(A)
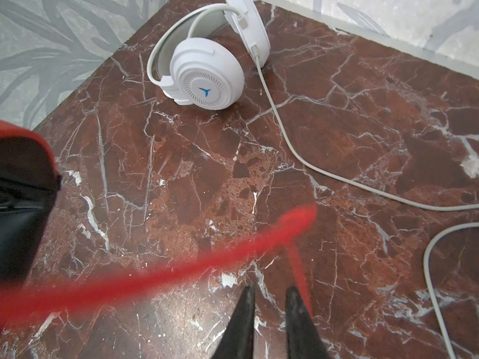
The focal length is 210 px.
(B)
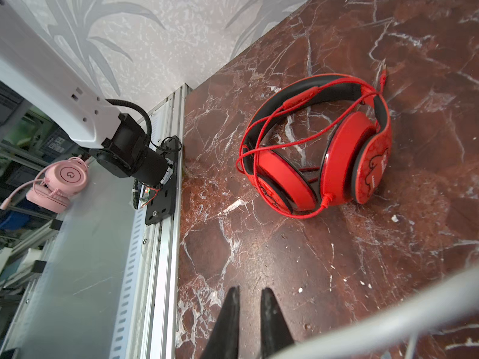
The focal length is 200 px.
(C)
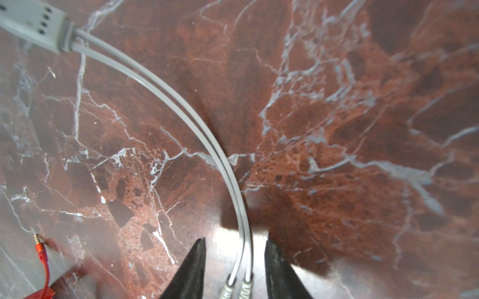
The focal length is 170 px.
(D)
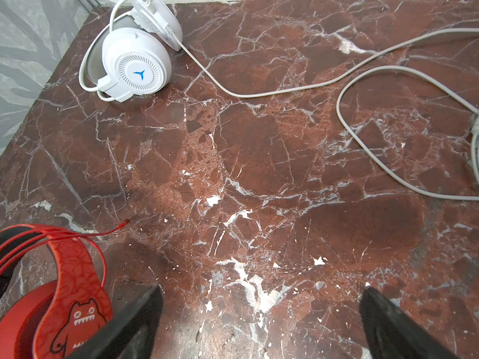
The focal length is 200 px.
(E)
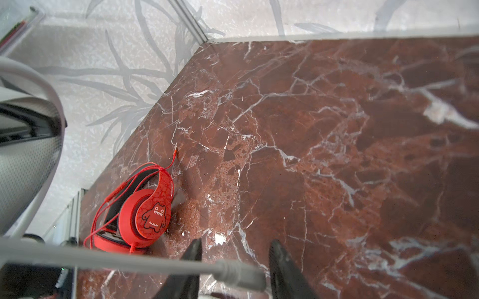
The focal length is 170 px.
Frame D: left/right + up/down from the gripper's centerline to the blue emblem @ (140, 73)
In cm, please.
18.8cm to the left / 8.5cm up.
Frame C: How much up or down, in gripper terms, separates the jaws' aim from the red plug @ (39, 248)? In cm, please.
10.0cm down.
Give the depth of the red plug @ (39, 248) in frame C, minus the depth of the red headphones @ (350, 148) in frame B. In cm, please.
3.5cm.
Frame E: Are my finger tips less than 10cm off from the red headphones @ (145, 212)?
No.
